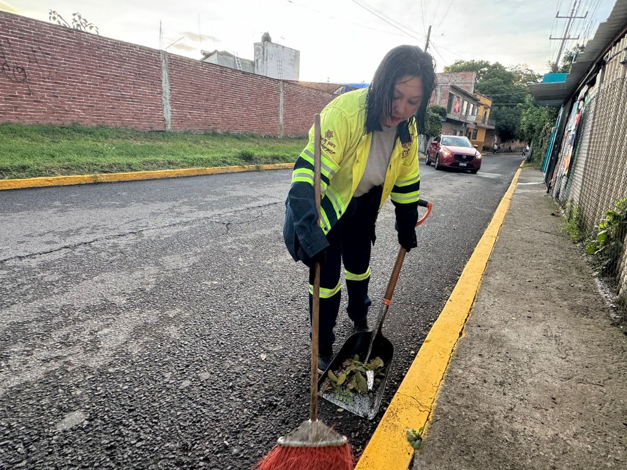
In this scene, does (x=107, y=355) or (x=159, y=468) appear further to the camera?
(x=107, y=355)

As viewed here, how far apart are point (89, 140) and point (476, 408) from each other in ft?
34.9

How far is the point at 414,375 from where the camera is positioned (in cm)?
183

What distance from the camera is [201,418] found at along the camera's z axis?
64.9 inches

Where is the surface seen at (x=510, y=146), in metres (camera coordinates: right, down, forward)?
(28.43, -12.77, 48.92)

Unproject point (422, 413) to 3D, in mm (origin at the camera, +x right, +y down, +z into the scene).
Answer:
(500, 811, 1580)

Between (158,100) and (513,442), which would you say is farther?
(158,100)

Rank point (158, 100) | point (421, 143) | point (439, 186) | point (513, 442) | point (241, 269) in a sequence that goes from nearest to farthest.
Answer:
point (513, 442) → point (241, 269) → point (439, 186) → point (158, 100) → point (421, 143)

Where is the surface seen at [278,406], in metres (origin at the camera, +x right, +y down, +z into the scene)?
(-0.16, 0.82, 1.72)

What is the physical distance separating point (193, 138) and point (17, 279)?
10.3m

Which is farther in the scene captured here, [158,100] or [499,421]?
[158,100]

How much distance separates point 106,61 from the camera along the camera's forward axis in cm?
1062

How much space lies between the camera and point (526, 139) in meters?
26.1

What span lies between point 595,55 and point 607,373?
646cm

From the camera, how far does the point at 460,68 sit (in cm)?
5217

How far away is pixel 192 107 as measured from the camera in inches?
505

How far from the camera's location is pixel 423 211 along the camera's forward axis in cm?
574

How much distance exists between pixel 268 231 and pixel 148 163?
16.1 feet

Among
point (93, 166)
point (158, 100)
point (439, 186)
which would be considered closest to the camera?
point (93, 166)

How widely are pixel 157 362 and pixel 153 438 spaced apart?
1.73 feet

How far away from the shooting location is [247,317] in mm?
2470

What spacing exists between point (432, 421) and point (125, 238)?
3497 mm

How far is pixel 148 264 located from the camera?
10.7 ft
